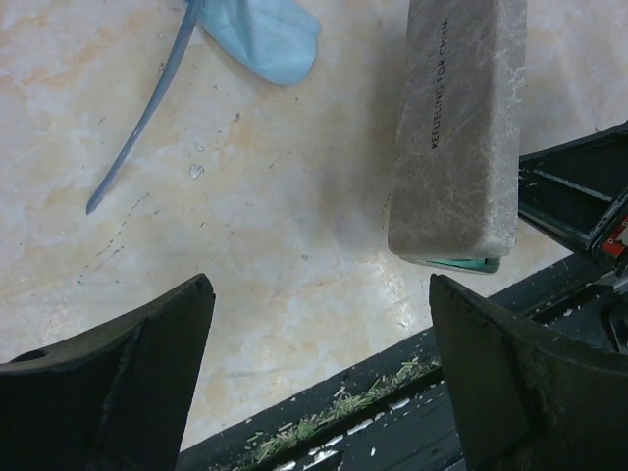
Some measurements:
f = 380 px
Tell me the along-axis distance from the gripper's tips to the case. 2.4 inches.
To center the gripper on the case, go left or right? Pretty sure it's right.
